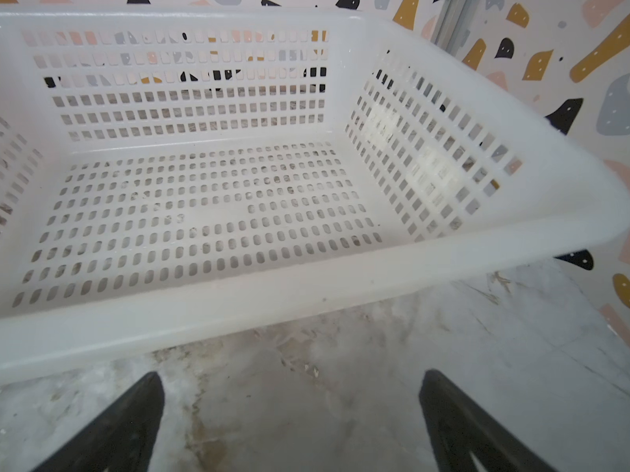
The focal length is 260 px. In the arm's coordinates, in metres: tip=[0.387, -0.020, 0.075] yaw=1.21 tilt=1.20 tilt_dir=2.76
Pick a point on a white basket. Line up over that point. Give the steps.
White basket: at (148, 210)
Spot straight below the gripper: (288, 418)
Gap right in the image ≈ -0.117 m
Gap up in the image ≈ 0.128 m
Image right, in the arm's axes = (cos(yaw), sin(yaw)) = (cos(1.21), sin(1.21)) = (0.353, 0.936)
Image up, in the arm's axes = (-sin(yaw), cos(yaw)) = (-0.936, 0.353)
Move = gap right × image right + gap up × image up = -0.117 × (0.353, 0.936) + 0.128 × (-0.936, 0.353) = (-0.161, -0.064) m
Goal = tip + move = (0.387, -0.020) + (-0.161, -0.064) = (0.226, -0.084) m
Length of the move = √((-0.161)² + (-0.064)²) = 0.173 m
Lined up already (within 0.02 m)? 0.173 ≥ 0.02, so no
